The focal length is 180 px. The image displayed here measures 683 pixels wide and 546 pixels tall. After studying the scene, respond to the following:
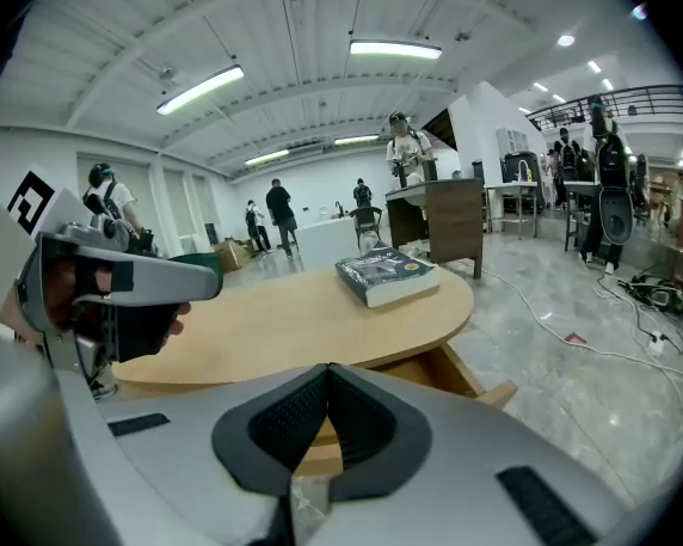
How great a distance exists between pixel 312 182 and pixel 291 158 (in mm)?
891

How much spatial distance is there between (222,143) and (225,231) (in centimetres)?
212.5

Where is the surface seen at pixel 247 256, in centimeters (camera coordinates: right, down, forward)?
(-228.6, -41.0, 401.8)

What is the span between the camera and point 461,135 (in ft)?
9.20

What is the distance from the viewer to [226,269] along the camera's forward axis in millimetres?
3376

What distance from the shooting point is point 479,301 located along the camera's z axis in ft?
3.20

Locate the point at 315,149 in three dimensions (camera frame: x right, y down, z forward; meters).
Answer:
(-0.664, -3.377, 4.288)

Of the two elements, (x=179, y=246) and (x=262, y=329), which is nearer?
(x=262, y=329)

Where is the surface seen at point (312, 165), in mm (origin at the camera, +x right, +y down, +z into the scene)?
(-790, -3024, 4520)

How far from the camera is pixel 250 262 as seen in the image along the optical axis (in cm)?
390.8

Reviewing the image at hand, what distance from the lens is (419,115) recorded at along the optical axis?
3.39 metres

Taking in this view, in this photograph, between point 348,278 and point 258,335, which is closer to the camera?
point 258,335

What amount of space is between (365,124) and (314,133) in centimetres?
128.0

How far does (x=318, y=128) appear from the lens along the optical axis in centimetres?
352.6

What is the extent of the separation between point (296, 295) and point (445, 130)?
19.203ft

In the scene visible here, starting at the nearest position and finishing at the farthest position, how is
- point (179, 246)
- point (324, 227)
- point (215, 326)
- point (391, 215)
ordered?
point (215, 326), point (391, 215), point (324, 227), point (179, 246)

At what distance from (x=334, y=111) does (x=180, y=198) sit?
3717 millimetres

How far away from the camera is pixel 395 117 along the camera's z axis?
1403mm

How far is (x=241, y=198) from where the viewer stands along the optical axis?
4.58m

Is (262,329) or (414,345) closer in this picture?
(414,345)

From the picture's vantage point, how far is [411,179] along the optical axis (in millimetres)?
1148

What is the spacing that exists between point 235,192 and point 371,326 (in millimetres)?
5835

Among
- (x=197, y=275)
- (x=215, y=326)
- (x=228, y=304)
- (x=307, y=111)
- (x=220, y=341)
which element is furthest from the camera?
(x=307, y=111)
